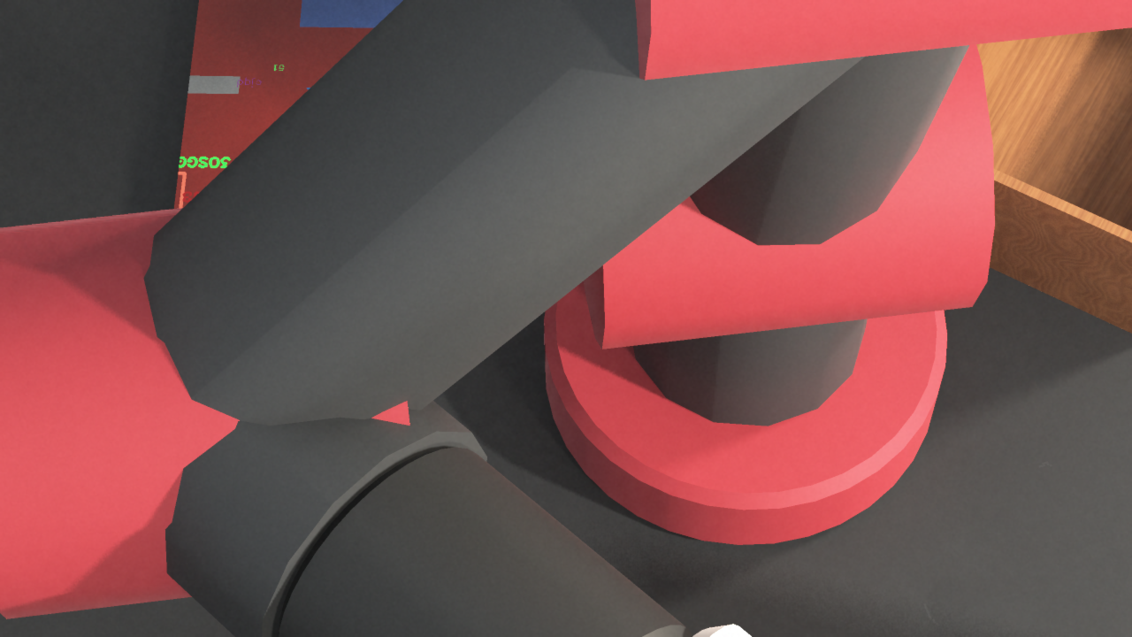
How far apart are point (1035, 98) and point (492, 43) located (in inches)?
16.10

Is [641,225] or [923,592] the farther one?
[923,592]

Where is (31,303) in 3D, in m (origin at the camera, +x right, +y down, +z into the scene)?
(-0.134, -0.004, 0.595)

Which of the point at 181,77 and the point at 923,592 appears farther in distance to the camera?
the point at 181,77

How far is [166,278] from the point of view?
23.31 inches

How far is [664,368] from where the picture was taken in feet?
2.534

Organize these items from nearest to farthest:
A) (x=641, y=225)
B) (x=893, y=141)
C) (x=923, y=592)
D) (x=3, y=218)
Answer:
(x=641, y=225) < (x=893, y=141) < (x=923, y=592) < (x=3, y=218)

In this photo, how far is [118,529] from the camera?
595mm

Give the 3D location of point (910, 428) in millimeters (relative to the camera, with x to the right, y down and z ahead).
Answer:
(113, 36, 783)

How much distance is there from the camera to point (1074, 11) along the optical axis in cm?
49.7

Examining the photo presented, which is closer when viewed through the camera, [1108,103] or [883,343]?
[883,343]

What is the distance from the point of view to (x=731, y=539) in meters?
0.791

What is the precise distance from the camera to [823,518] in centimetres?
78.7

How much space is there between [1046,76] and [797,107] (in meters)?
0.384

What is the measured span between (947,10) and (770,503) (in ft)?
1.011

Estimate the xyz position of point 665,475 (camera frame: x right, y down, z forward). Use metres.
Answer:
(0.032, 0.051, 0.773)

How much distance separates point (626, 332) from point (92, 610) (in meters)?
0.218

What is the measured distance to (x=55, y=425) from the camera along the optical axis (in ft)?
1.923

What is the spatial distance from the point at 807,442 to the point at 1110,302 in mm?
131

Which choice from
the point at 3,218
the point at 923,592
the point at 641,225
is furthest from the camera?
the point at 3,218

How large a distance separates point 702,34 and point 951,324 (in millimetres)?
377

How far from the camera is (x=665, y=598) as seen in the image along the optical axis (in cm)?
78.9

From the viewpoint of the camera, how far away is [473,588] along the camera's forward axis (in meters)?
0.563
